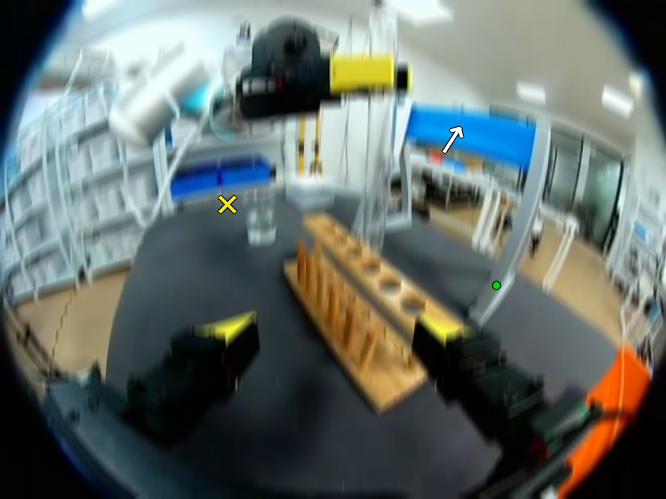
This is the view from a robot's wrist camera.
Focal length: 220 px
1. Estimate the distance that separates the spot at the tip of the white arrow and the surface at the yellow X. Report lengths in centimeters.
Around 61.9 cm.
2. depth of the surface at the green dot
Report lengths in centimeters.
Around 21.9 cm.
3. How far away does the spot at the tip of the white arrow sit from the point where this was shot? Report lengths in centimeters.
Around 25.5 cm.
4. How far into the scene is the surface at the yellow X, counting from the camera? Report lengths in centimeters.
Around 59.9 cm.
